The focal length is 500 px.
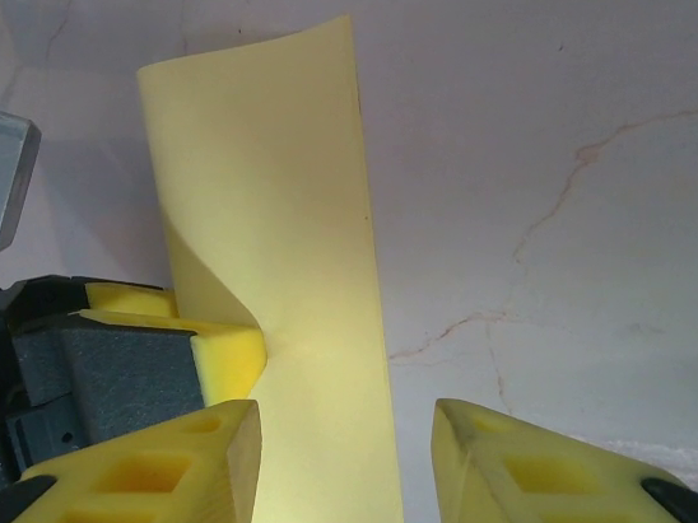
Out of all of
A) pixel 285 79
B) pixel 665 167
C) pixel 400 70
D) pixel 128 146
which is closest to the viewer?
pixel 665 167

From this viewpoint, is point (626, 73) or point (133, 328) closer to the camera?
point (626, 73)

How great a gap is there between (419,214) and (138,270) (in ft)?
0.602

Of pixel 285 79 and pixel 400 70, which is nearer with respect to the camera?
pixel 400 70

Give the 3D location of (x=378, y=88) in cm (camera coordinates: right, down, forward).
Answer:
(0.9, -5.0, 14.2)

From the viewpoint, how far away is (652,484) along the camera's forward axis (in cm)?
6.4

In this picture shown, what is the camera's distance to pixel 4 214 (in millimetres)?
153

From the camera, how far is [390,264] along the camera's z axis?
15.1 centimetres

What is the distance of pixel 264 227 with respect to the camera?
18.6 cm

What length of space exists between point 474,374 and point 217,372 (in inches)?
3.09

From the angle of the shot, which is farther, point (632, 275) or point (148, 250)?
point (148, 250)

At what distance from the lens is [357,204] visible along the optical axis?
0.156 m

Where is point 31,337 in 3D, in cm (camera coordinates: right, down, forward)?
(-8.9, 2.1, 13.7)

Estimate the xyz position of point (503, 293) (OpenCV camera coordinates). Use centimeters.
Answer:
(4.0, 0.8, 12.9)

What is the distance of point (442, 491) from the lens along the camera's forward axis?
3.52 inches

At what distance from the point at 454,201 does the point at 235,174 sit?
0.310ft

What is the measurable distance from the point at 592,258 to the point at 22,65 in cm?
37.7

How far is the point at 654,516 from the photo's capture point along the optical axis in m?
0.058

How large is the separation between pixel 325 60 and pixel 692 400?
0.130 meters

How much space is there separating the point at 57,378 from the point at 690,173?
0.164 m

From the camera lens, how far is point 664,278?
0.104 meters

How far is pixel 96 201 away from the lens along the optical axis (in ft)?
0.940

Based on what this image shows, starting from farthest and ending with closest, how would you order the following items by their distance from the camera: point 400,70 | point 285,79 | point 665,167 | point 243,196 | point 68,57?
point 68,57 → point 243,196 → point 285,79 → point 400,70 → point 665,167
